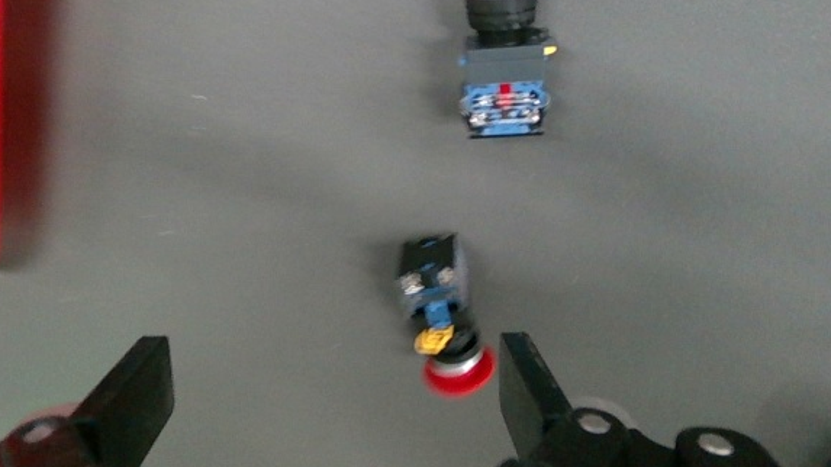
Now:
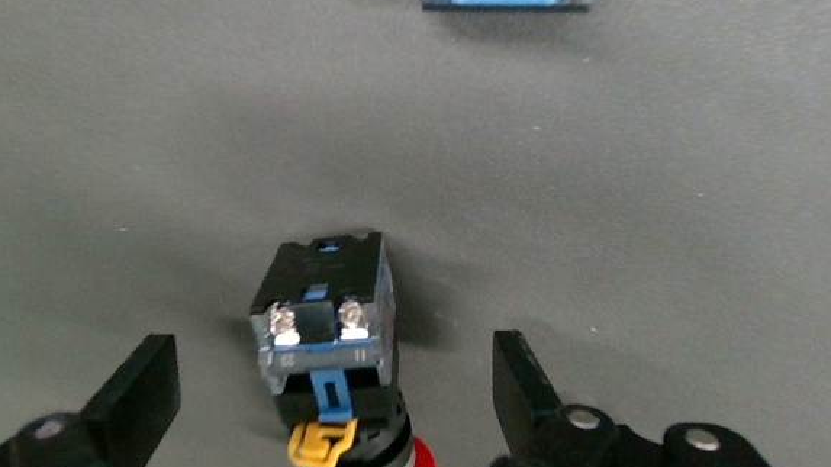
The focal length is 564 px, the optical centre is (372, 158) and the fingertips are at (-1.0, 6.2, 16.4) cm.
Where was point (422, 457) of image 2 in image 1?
[488, 349]
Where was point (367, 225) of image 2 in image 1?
[449, 228]
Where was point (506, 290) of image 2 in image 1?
[527, 259]
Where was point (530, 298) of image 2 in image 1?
[540, 262]
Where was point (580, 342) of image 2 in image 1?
[571, 285]
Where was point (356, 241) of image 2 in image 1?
[443, 239]
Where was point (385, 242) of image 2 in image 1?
[459, 237]
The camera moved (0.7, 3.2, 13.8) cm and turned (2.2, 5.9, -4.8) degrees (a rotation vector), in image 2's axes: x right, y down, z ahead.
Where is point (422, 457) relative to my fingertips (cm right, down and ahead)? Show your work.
In image 1: (488, 349)
Lens distortion: small
Corrected for the turn = (488, 349) rotated by (-2.2, -5.9, 4.8) degrees = (413, 377)
Parallax in y = 377 - 457 = -80 px
Pixels from centre = 377 - 158 = 219 px
Depth = (focal length · move down - pixels from centre · move ahead) / parallax = (564 · 3.2 - 219 · 13.8) / (-80) = (1804.8 - 3022.2) / (-80) = -1217.4 / (-80) = 15.2 cm
Right of the camera = (x - centre x) · depth / focal length = (422 - 372) · 15.2 / 564 = 1.3 cm
Down from the camera = (y - centre y) · depth / focal length = (457 - 158) · 15.2 / 564 = 8.1 cm
From the fingertips = (right, down, depth) - fingertips = (1.3, 8.1, 15.2) - (-1.0, 6.2, 16.4) = (2.3, 1.9, -1.2) cm
Between the fingers? no
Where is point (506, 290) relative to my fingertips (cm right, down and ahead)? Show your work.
In image 1: (527, 259)
Lens distortion: small
Corrected for the turn = (527, 259) rotated by (-2.2, -5.9, 4.8) degrees = (457, 289)
Parallax in x = 457 - 506 = -49 px
Pixels from centre = 457 - 372 = 85 px
Depth = (focal length · move right - pixels from centre · move ahead) / parallax = (564 · 0.7 - 85 · 13.8) / (-49) = (394.8 - 1173) / (-49) = -778.2 / (-49) = 15.9 cm
Right of the camera = (x - centre x) · depth / focal length = (506 - 372) · 15.9 / 564 = 3.8 cm
Down from the camera = (y - centre y) · depth / focal length = (290 - 158) · 15.9 / 564 = 3.7 cm
From the fingertips = (right, down, depth) - fingertips = (3.8, 3.7, 15.9) - (-1.0, 6.2, 16.4) = (4.8, -2.5, -0.5) cm
Between the fingers? no
